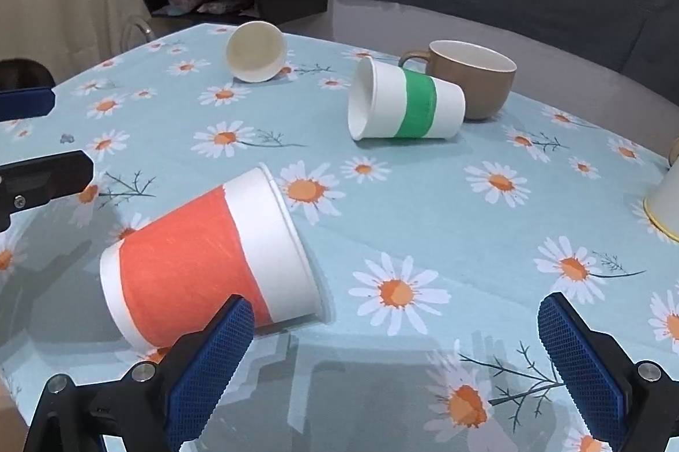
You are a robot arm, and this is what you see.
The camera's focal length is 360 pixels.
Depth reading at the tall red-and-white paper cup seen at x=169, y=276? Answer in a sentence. The camera sees the tall red-and-white paper cup seen at x=169, y=276 at a depth of 12.0 cm.
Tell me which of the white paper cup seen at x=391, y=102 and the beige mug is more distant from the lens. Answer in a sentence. Given the white paper cup seen at x=391, y=102 and the beige mug, the farther one from the lens is the beige mug.
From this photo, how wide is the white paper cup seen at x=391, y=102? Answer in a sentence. The width across the white paper cup seen at x=391, y=102 works out to 5.8 cm.
